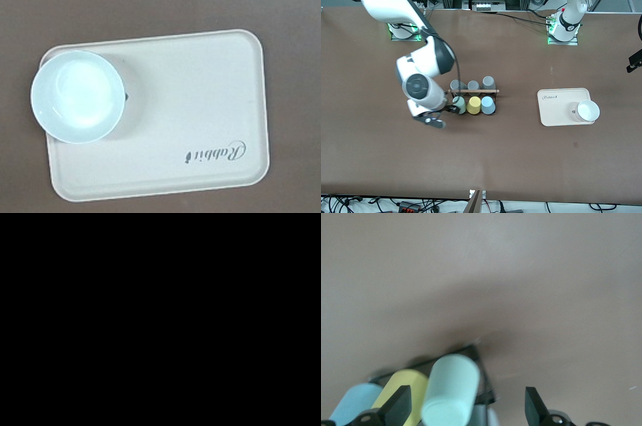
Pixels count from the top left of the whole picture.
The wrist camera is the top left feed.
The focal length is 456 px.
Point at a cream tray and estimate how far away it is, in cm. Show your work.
Pixel: (200, 143)
Opposite edges: (149, 38), (164, 193)
Size in the image = √((164 - 149)² + (193 - 38)²) = 156 px
Actual size ≈ 21.9 cm
Depth = focal length × actual size / size in the image = 456 × 21.9 / 156 = 64.0 cm
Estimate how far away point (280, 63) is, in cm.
62.8
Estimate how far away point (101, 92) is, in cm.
60.6
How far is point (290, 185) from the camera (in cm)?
64.4
